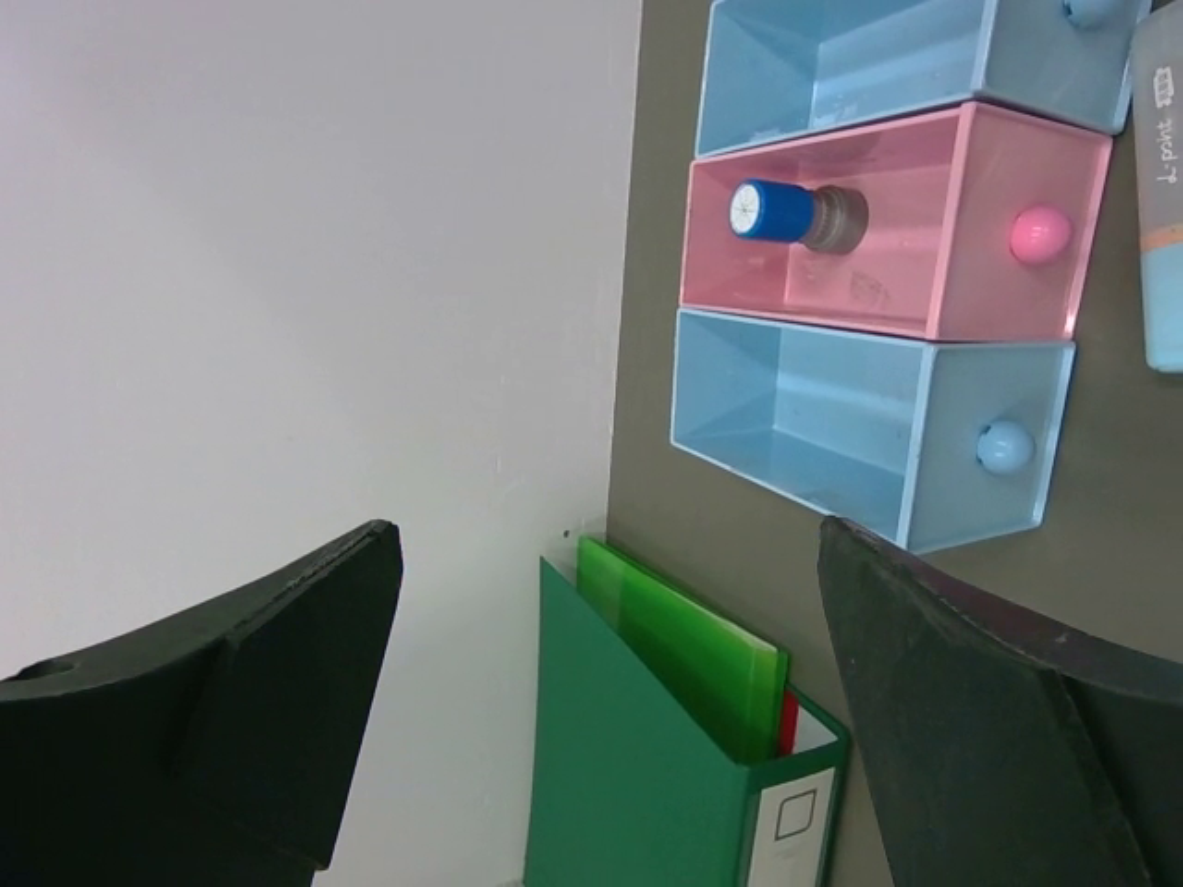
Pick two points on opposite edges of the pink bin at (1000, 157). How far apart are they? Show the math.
Real size ≈ 18.3 cm
Edges: (690, 186), (1092, 239)
Size in pixels = √((1092 − 690)² + (239 − 186)²) = 405 px
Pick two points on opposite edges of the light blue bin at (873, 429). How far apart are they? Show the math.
Real size ≈ 18.1 cm
Edges: (673, 419), (1054, 452)
Size in pixels = √((1054 − 673)² + (452 − 419)²) = 382 px
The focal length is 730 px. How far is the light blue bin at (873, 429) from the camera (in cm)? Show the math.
Depth = focal length × real size / size in pixels = 730 × 18.1 / 382 = 34.6 cm
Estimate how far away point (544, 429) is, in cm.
58.5
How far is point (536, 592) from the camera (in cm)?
61.2
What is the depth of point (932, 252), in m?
0.320
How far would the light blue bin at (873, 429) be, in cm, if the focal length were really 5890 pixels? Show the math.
Depth = focal length × real size / size in pixels = 5890 × 18.1 / 382 = 279.1 cm
